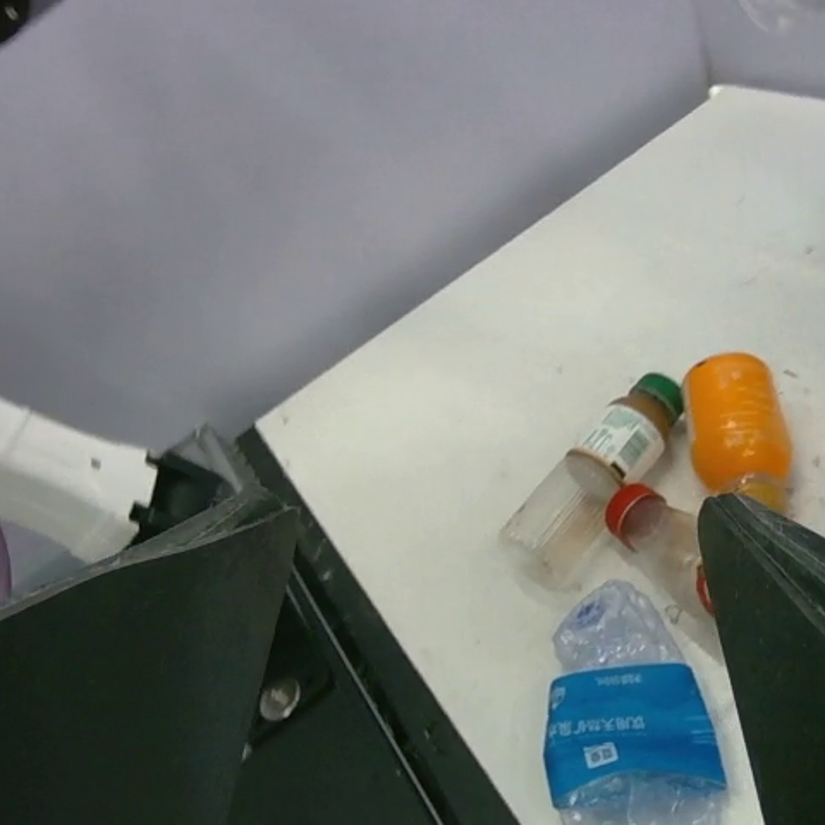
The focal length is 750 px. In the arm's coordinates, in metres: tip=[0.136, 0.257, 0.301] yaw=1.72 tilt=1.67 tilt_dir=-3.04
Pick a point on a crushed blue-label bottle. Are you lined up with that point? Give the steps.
Crushed blue-label bottle: at (636, 722)
Where the gripper would land if it went straight down: below the image
Offset right in the image ≈ -0.029 m
Offset up in the image ≈ 0.072 m
Image right, in the arm's axes = (cos(yaw), sin(yaw)) = (cos(1.72), sin(1.72)) = (-0.149, 0.989)
Image up, in the arm's axes = (-sin(yaw), cos(yaw)) = (-0.989, -0.149)
Move = offset right × image right + offset up × image up = -0.029 × (-0.149, 0.989) + 0.072 × (-0.989, -0.149) = (-0.067, -0.039) m
New position = tip + move = (0.136, 0.257) + (-0.067, -0.039) = (0.069, 0.218) m
Length of the move = √((-0.067)² + (-0.039)²) = 0.078 m
Lined up (within 0.02 m)? 0.078 ≥ 0.02, so no
